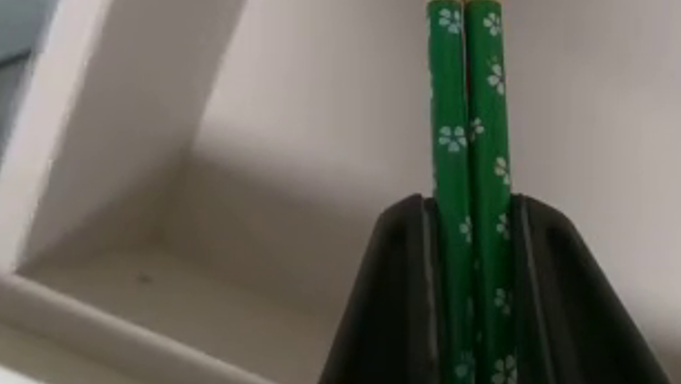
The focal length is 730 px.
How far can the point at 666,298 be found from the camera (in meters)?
0.38

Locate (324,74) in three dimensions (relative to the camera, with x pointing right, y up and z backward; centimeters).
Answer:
(-0.7, 6.4, -40.7)

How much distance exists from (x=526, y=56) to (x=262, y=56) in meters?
0.14

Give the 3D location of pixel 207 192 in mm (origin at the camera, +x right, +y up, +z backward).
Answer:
(-73, -1, -419)

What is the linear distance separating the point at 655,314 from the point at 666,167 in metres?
0.08

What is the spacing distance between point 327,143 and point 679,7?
205 mm

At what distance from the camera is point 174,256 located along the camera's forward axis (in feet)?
1.35

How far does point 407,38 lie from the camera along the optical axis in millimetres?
399

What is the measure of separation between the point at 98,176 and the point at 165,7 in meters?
0.08

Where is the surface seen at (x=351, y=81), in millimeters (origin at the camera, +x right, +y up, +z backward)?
(7, 60, -403)

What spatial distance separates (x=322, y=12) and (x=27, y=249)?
0.654 feet

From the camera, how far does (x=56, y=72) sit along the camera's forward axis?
0.941 ft

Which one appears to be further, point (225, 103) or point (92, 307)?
point (225, 103)

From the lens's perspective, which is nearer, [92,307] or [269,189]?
[92,307]

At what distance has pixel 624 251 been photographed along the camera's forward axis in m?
0.38

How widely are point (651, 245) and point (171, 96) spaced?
0.26 m

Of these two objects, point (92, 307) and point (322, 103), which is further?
point (322, 103)

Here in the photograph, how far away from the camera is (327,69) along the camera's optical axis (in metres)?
0.41

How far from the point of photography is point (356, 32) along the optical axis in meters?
0.40

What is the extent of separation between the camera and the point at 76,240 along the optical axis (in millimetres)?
329

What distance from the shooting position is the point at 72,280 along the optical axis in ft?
1.00
